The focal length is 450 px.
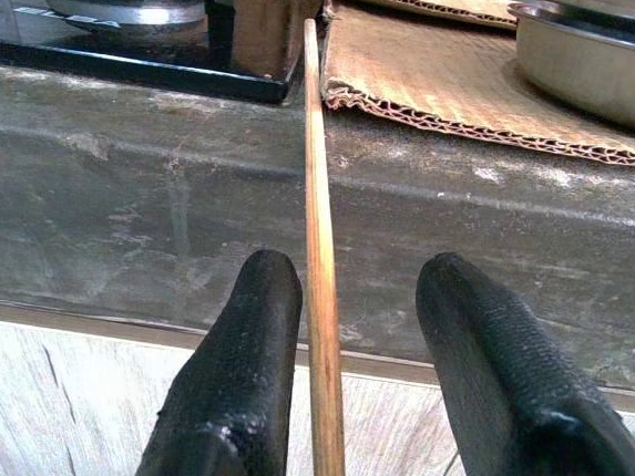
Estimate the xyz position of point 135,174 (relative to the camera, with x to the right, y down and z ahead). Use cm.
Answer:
(-5.5, -1.9, 13.5)

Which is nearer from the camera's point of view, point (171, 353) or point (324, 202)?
point (324, 202)

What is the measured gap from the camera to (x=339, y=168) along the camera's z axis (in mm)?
136

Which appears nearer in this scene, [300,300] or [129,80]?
[300,300]

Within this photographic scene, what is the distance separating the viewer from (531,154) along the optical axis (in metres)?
0.154

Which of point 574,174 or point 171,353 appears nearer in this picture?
point 574,174

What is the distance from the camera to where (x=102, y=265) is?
16.3 cm

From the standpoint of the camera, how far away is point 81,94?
0.151 metres

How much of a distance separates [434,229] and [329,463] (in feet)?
0.282

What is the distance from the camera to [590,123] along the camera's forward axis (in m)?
0.173

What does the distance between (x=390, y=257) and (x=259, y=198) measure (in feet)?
0.153

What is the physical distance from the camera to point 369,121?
0.526 feet

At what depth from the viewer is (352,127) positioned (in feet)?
0.507

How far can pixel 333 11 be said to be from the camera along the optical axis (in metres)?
0.272

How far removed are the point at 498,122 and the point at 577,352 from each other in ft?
0.306

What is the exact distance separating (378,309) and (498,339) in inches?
3.96

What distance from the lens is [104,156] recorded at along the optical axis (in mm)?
132

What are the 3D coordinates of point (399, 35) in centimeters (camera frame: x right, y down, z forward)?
(4.6, -11.4, 25.3)

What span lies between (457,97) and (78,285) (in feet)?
0.532

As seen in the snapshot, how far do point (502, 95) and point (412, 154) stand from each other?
0.223 ft

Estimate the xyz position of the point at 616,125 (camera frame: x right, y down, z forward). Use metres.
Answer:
(0.116, -0.044, 0.174)

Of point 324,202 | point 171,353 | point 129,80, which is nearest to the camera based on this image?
point 324,202

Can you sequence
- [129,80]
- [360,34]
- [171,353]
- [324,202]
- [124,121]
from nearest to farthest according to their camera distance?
[324,202] → [124,121] → [129,80] → [171,353] → [360,34]
